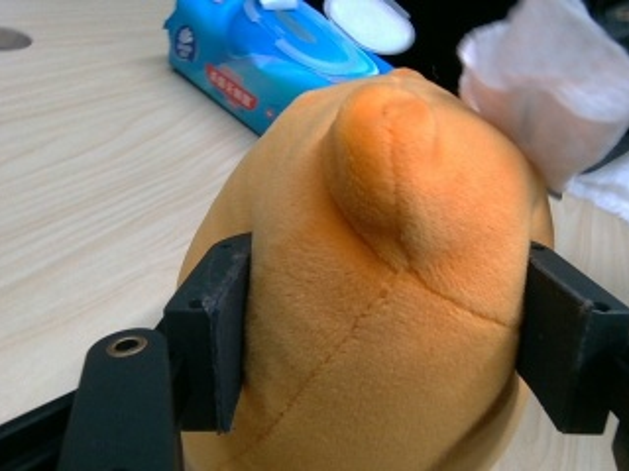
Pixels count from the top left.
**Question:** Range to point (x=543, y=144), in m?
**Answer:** Around 0.078 metres

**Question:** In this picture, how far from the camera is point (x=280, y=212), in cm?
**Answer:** Around 8.3 centimetres

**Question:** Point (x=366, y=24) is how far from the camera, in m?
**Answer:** Around 0.373 metres

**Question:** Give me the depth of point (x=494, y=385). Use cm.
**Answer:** Around 7.8 centimetres

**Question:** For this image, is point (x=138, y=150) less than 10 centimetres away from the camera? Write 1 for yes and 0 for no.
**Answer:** 0

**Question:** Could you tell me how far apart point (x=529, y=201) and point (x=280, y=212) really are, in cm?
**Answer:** Around 4.9 centimetres

